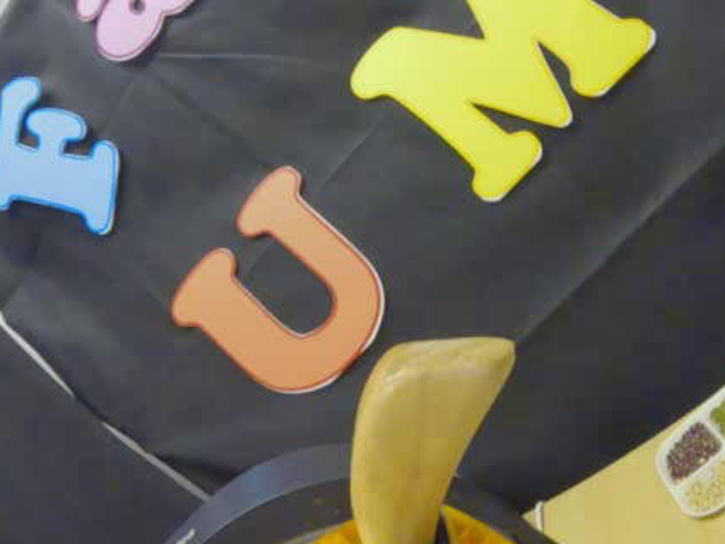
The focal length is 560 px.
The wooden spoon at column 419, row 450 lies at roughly 105 mm from the camera.
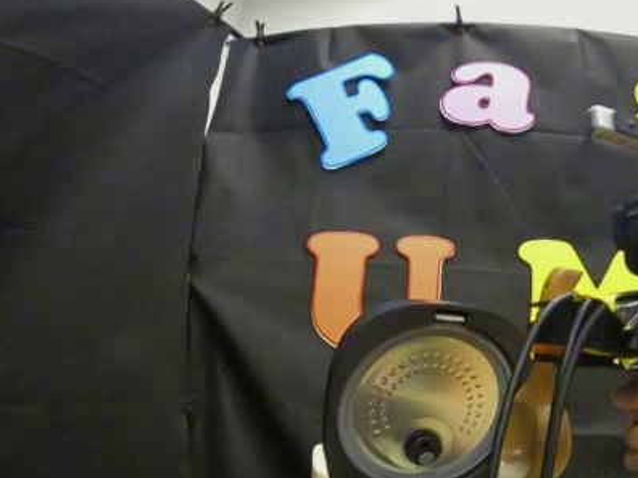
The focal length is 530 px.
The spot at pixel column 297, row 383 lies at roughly 1006 mm from the camera.
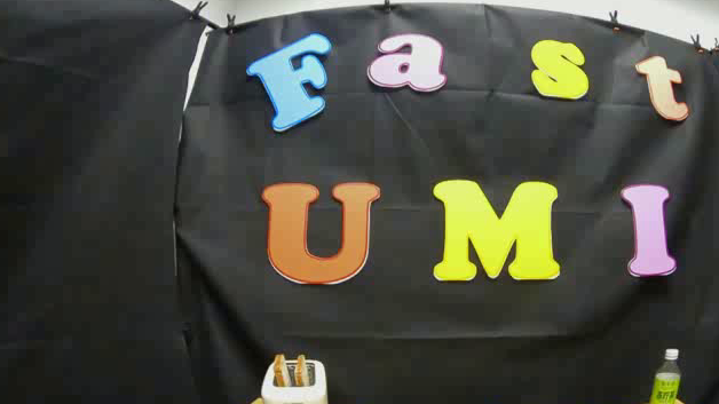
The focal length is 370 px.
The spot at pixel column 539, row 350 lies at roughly 764 mm from the camera.
